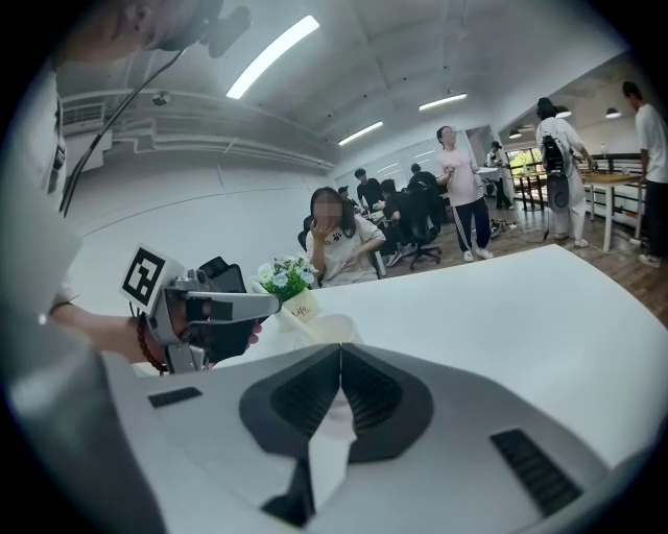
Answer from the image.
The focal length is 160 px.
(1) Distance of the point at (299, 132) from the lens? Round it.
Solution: Depth: 11 feet.
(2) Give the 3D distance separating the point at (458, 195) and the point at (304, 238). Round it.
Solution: My estimate is 6 feet.
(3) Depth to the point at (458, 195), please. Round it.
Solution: 5 feet.
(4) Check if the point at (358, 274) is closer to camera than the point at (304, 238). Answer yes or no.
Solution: yes
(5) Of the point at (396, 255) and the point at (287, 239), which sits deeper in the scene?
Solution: The point at (287, 239) is deeper.
